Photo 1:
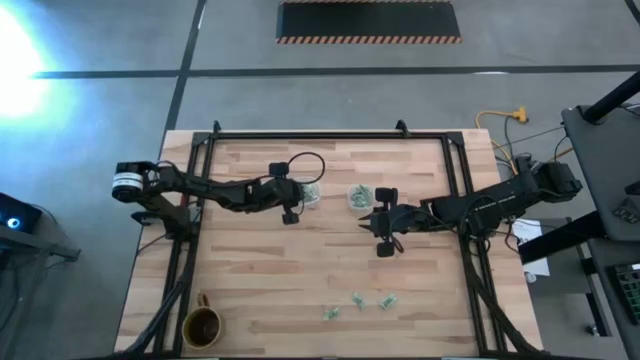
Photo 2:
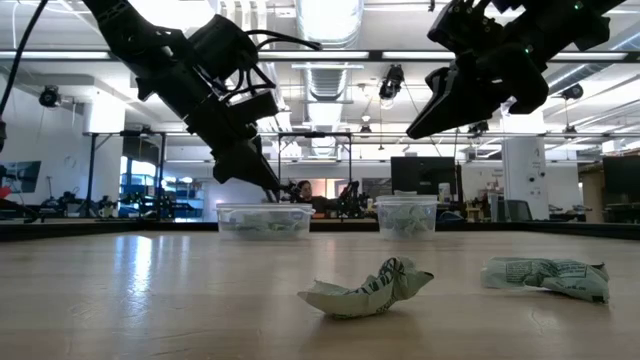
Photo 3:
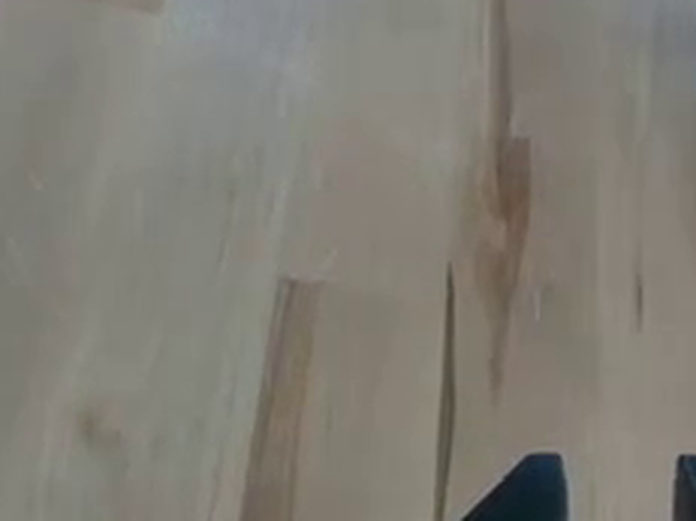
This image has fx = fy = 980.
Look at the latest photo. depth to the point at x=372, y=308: 257 millimetres
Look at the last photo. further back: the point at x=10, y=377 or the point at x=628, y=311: the point at x=628, y=311
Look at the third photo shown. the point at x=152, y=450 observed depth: 228 millimetres
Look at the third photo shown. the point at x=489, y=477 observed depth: 235 millimetres
